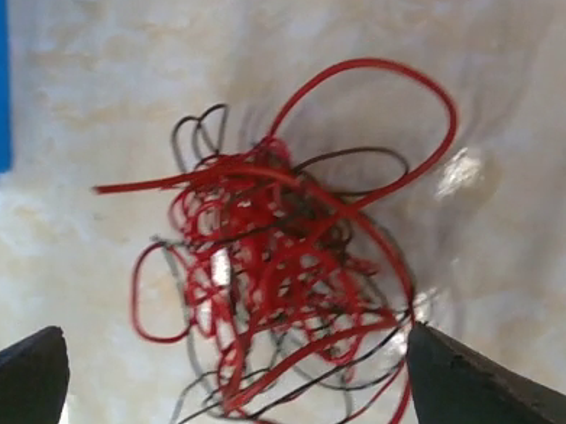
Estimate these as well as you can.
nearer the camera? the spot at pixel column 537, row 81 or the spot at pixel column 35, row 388 the spot at pixel column 35, row 388
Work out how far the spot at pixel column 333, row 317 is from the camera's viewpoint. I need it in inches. 9.4 inches
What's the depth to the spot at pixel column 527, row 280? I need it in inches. 8.6 inches
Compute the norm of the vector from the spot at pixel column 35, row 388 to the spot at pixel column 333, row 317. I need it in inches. 5.6 inches
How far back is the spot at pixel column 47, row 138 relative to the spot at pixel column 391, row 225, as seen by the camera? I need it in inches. 3.3 inches
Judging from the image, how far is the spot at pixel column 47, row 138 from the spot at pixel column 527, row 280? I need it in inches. 10.3 inches
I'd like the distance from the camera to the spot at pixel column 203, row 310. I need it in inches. 10.5 inches
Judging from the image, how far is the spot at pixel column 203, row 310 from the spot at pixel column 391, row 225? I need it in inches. 3.8 inches
